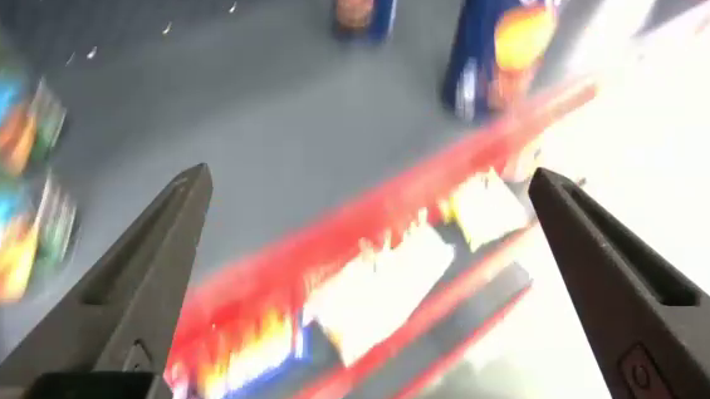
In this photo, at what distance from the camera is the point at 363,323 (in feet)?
2.12

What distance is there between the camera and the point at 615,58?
411 millimetres

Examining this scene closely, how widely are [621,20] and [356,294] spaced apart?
1.625ft

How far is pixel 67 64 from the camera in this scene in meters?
0.39

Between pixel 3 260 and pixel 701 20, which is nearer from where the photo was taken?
pixel 3 260

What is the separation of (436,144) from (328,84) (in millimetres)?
121

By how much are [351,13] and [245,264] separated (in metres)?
0.27

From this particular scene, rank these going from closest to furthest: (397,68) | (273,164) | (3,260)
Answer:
(3,260)
(273,164)
(397,68)

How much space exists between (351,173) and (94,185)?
0.20m

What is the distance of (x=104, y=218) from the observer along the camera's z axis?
0.951 feet

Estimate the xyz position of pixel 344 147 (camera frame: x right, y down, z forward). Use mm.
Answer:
(-8, -42, 334)

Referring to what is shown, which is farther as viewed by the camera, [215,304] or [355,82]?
[355,82]

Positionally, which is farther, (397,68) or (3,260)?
(397,68)

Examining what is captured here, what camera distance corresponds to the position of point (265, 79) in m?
0.39

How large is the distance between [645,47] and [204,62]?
45.1 cm

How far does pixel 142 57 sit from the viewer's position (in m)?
0.41

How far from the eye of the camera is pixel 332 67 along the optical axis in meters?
0.40

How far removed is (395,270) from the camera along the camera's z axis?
69.6 cm

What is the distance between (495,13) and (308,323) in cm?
51.1

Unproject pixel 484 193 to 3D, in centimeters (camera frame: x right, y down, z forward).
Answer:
(25.2, -1.1, 81.1)

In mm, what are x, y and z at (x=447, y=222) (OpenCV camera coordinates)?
(176, 45, 785)

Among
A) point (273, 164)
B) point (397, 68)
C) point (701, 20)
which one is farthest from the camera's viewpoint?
point (701, 20)

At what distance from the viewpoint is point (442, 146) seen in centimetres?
33.7
